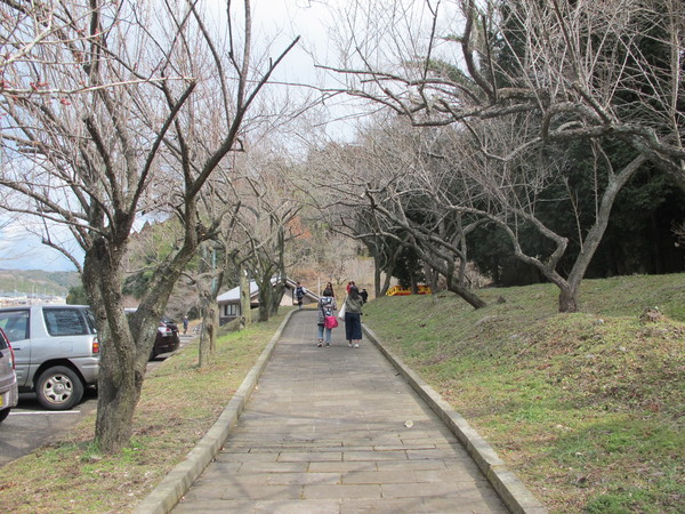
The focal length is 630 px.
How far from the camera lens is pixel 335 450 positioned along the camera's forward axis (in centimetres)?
657

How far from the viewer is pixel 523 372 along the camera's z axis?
8617mm

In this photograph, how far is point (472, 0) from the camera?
7.57 m

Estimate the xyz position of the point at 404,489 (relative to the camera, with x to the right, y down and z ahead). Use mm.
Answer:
(522, 1949, 5270)

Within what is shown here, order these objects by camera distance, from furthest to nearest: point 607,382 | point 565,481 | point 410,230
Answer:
point 410,230
point 607,382
point 565,481

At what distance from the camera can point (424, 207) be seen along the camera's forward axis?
23812 mm

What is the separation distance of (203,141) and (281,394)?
419 centimetres

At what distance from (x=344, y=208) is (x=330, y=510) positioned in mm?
19648

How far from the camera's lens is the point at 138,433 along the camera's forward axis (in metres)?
6.91

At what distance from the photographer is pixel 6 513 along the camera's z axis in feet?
14.9

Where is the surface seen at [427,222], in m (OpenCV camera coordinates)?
(3.38, -1.38, 24.95)

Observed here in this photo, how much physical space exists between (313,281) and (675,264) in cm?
4593

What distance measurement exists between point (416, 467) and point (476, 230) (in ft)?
66.4

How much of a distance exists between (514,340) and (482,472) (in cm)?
509

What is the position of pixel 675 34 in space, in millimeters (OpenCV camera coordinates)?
(4934, -3292, 9312)

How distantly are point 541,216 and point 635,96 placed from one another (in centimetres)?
634

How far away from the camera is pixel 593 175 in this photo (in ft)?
55.9

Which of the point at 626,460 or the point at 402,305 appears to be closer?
the point at 626,460

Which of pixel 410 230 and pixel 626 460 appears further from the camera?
pixel 410 230

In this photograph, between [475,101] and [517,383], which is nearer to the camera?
[517,383]

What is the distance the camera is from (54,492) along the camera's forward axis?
499cm

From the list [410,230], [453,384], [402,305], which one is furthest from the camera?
[402,305]

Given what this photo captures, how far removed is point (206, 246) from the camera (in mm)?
19328
